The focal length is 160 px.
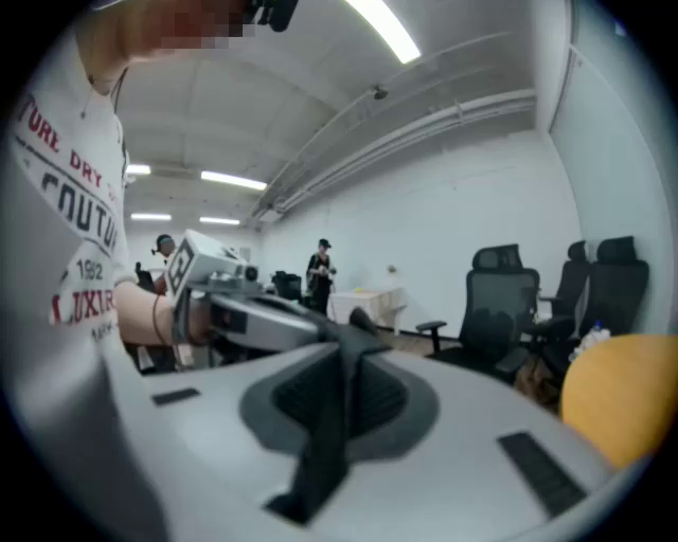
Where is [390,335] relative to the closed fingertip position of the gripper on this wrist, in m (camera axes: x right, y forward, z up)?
(0.732, 2.154, -0.977)

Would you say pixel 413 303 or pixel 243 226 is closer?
pixel 413 303

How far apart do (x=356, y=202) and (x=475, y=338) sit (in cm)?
261.5

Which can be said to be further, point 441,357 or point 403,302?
point 403,302

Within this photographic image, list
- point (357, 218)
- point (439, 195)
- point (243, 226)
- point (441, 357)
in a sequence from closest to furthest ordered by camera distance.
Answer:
point (441, 357) → point (439, 195) → point (357, 218) → point (243, 226)

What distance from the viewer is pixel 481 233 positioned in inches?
59.66

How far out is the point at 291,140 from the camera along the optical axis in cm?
254.8

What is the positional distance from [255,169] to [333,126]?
6.634 feet

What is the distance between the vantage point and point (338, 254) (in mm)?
3083

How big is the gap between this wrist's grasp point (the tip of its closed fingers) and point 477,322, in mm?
1203

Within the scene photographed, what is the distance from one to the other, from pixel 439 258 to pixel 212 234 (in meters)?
6.52

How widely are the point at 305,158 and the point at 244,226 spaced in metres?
3.94

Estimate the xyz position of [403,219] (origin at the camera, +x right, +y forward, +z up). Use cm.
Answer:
(88.3, 219.6, 69.6)

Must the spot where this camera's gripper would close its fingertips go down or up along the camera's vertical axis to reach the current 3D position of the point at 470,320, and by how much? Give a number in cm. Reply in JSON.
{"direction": "down", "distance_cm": 31.1}

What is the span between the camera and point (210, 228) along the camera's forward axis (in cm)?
457.4

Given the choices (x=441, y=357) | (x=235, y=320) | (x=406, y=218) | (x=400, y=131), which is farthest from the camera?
(x=406, y=218)

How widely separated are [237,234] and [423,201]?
19.900 ft

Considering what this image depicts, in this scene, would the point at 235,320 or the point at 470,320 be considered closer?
the point at 235,320

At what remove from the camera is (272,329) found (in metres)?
0.12

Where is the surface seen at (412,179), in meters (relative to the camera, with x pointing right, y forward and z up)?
(1.022, 2.051, 1.284)

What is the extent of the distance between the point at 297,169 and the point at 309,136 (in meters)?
0.97

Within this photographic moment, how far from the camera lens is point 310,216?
3.70 m

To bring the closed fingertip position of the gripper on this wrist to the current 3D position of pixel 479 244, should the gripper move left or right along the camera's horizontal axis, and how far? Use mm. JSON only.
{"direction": "right", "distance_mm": 1627}

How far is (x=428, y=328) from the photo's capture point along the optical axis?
0.91 meters

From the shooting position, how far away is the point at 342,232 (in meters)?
3.00

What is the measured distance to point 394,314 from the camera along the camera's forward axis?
225.0cm

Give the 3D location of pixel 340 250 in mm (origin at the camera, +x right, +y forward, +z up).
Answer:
(-37, 3045, 326)
